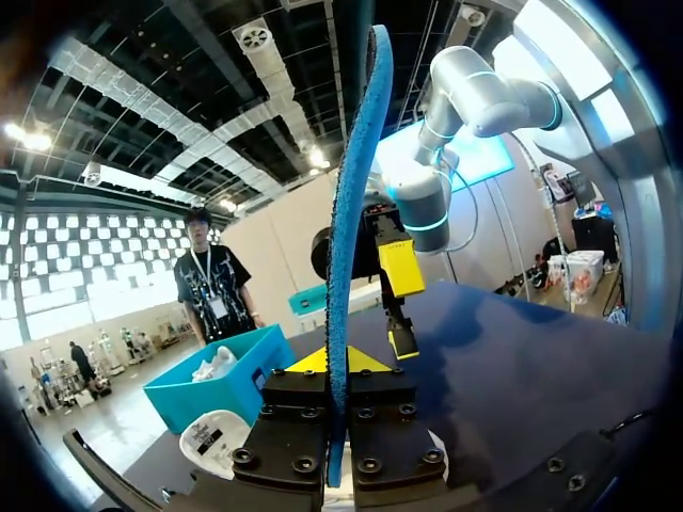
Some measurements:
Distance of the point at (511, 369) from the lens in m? 0.25 m.
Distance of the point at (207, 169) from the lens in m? 6.32 m.
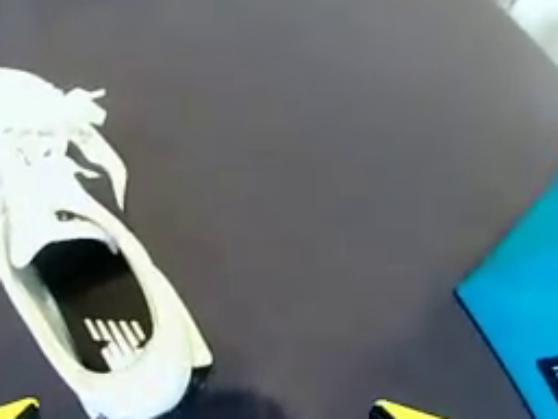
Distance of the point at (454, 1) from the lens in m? 0.48 m.
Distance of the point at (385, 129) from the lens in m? 0.39 m.
